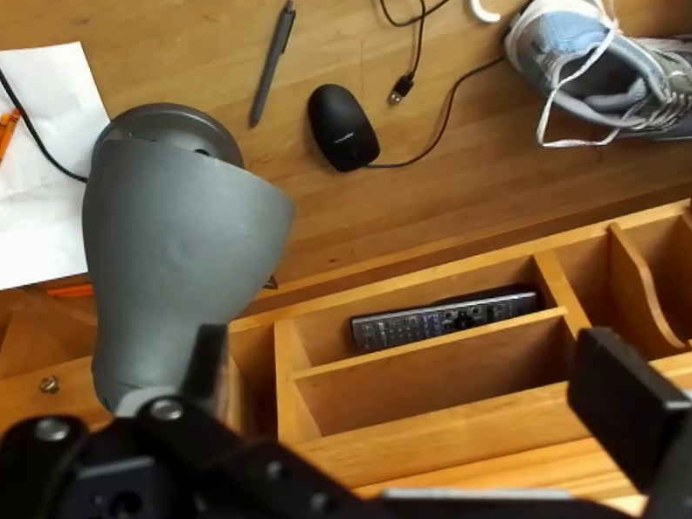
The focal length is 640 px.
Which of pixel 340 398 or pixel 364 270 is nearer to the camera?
pixel 340 398

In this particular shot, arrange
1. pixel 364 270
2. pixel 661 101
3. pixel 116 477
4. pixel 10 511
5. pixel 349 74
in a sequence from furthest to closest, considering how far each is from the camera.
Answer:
pixel 364 270 → pixel 349 74 → pixel 661 101 → pixel 116 477 → pixel 10 511

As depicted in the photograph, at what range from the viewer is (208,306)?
0.341m

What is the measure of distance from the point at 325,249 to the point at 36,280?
0.367 metres

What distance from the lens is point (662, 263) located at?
68.4 centimetres

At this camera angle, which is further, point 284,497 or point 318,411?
point 318,411

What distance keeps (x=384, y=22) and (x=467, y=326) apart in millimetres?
319

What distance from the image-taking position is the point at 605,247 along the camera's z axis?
66.9 centimetres

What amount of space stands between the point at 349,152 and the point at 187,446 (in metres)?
0.629

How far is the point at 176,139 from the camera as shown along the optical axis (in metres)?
0.654

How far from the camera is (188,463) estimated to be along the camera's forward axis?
0.097m

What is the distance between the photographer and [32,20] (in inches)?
23.31

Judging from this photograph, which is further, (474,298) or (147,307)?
(474,298)

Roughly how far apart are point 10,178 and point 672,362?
26.68 inches

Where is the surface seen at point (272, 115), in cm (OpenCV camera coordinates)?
(-8.2, -15.7, 70.0)

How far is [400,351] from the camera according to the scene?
616 millimetres

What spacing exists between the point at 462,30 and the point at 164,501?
637 millimetres

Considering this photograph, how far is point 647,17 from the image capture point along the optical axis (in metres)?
0.694

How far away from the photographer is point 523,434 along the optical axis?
498 millimetres

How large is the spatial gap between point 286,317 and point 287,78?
0.253m

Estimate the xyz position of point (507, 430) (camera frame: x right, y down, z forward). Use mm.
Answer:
(121, 130, 499)

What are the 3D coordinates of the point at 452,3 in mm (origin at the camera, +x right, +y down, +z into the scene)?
(101, -249, 649)

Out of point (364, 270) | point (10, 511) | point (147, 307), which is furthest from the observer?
point (364, 270)
